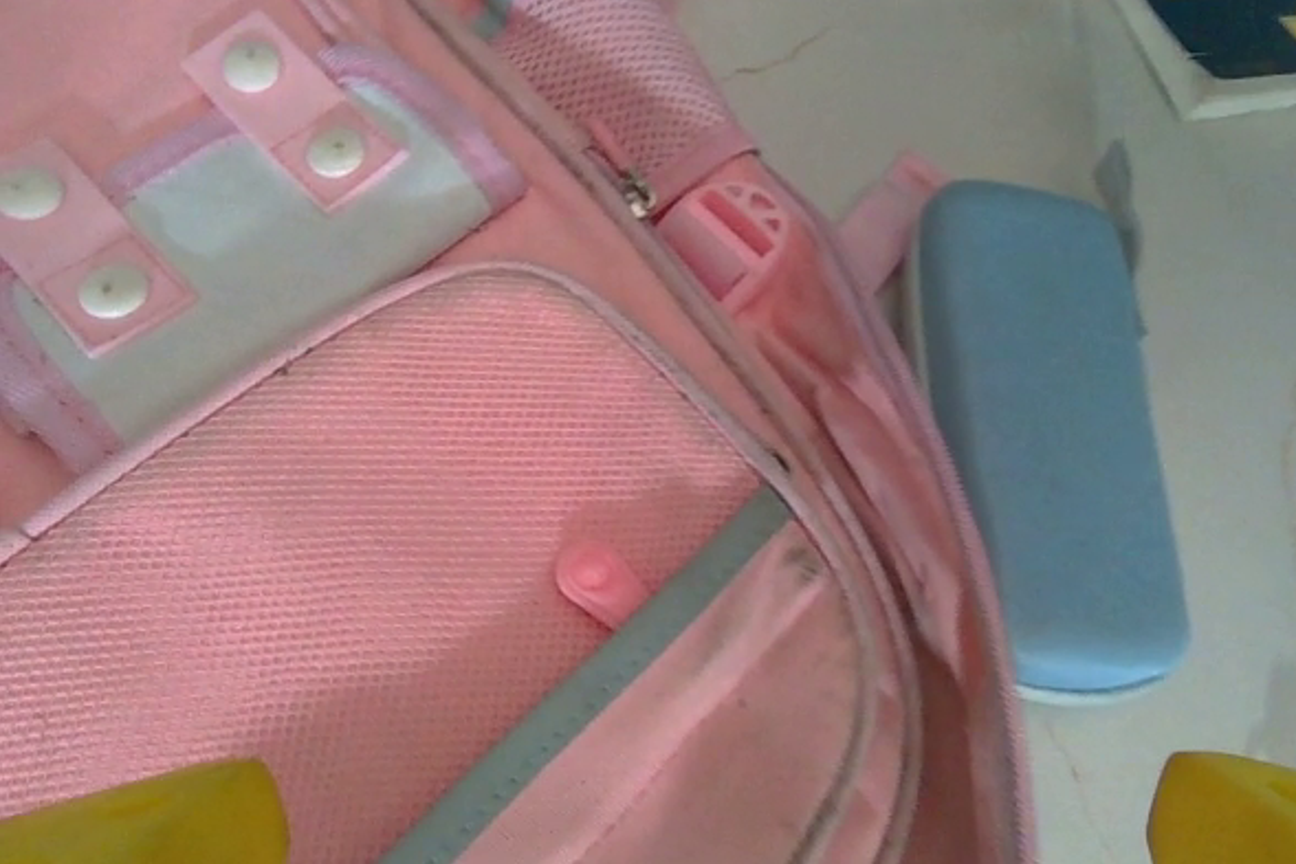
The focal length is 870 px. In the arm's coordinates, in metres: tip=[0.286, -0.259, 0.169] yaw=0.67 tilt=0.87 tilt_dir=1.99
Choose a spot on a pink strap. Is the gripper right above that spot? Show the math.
Pink strap: at (879, 227)
Spot straight below the gripper: (603, 815)
Error right in the image ≈ 0.105 m
Error up in the image ≈ 0.204 m
Image right, in the arm's axes = (cos(yaw), sin(yaw)) = (cos(0.67), sin(0.67)) = (0.784, 0.621)
Image up, in the arm's axes = (-sin(yaw), cos(yaw)) = (-0.621, 0.784)
Move = error right × image right + error up × image up = 0.105 × (0.784, 0.621) + 0.204 × (-0.621, 0.784) = (-0.044, 0.225) m
Goal = tip + move = (0.286, -0.259) + (-0.044, 0.225) = (0.242, -0.034) m
Distance to move = √((-0.044)² + 0.225²) = 0.229 m
Lined up (within 0.02 m)? 0.229 ≥ 0.02, so no
